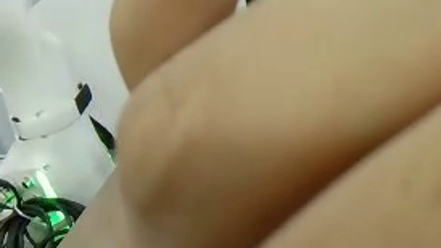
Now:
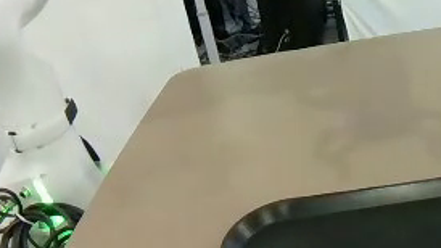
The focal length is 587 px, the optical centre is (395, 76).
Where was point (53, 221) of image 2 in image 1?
[52, 218]
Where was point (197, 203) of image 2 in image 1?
hidden
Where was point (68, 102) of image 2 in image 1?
[81, 88]
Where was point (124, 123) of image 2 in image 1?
hidden
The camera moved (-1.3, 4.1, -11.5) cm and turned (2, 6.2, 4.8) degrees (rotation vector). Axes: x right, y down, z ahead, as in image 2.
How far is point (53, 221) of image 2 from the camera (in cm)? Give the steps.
Same point in image 1: (52, 218)
Lens distortion: too large to triangulate
Depth by eye ≈ 71.5 cm
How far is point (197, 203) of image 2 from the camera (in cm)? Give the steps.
Same point in image 1: hidden, so can't triangulate
Depth by eye ≈ 57.4 cm
